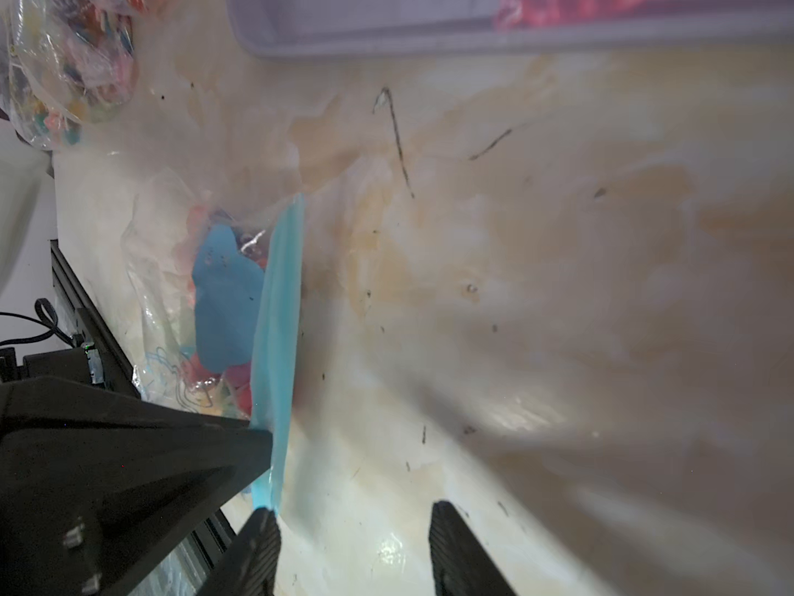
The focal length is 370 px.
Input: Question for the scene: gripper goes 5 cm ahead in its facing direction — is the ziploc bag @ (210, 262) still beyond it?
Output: Yes.
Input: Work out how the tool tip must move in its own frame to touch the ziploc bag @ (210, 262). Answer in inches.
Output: Left by 2.4 in / up by 1.6 in / forward by 3.2 in.
